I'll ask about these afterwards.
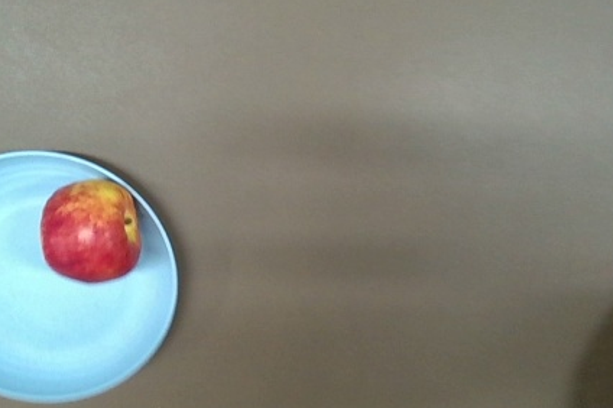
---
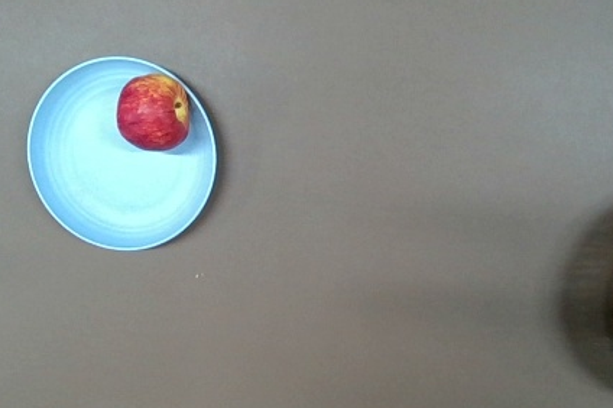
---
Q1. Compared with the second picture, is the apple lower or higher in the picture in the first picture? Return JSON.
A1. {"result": "lower"}

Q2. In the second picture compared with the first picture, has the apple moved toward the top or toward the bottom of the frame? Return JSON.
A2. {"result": "toward the top"}

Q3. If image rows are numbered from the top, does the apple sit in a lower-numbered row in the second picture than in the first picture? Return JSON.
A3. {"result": "yes"}

